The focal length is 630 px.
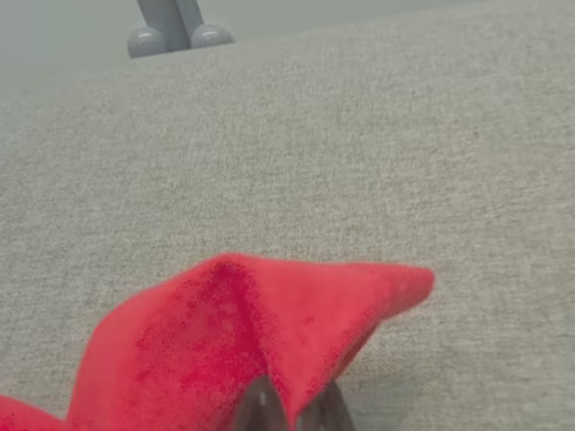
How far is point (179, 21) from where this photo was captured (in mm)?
626

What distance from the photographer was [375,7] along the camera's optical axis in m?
0.58

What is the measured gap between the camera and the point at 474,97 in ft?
0.73

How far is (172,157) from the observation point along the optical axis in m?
0.23

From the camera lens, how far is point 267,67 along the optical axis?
0.886ft

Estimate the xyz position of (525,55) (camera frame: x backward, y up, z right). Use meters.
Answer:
(-0.239, 0.056, 0.084)

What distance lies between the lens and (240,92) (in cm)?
25.6

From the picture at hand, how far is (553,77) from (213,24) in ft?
1.42

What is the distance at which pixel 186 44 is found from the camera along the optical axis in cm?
63.7

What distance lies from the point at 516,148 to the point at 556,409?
91mm

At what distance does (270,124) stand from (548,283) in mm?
116

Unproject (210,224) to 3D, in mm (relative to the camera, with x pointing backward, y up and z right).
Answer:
(-194, -3, -24)

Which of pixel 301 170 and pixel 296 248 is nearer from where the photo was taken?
pixel 296 248

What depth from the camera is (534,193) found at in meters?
0.18

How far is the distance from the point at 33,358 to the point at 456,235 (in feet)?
0.39

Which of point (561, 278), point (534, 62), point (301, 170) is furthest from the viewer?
point (534, 62)

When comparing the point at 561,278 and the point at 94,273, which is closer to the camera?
the point at 561,278

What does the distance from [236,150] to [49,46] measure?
0.50 meters

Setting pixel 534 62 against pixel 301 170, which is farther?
pixel 534 62

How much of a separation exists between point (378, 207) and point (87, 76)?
173 mm

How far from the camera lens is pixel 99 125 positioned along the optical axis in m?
0.26

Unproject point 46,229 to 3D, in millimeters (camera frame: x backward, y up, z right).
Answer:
(-207, -5, -79)

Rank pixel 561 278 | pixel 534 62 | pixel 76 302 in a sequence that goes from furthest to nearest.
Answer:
pixel 534 62 → pixel 76 302 → pixel 561 278
